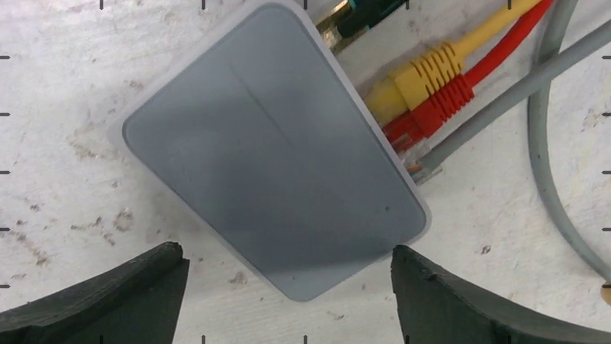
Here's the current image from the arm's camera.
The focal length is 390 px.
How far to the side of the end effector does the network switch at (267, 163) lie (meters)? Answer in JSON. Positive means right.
{"right_m": -0.006}

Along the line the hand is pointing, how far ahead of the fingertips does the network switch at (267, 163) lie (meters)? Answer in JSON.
{"result_m": 0.012}

